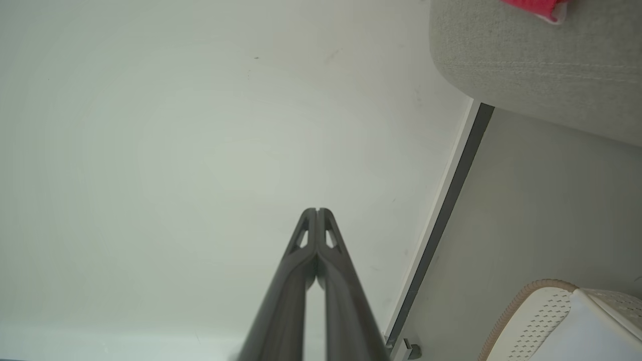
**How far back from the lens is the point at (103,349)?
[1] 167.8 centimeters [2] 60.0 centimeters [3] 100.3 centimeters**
3

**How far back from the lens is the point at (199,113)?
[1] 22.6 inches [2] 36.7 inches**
1

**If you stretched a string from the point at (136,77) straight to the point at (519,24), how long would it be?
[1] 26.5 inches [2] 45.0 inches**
1

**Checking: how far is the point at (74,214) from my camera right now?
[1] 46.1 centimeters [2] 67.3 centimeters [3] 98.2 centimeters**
2

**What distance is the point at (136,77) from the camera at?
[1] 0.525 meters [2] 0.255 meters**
1

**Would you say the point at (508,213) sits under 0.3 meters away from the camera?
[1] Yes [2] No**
2

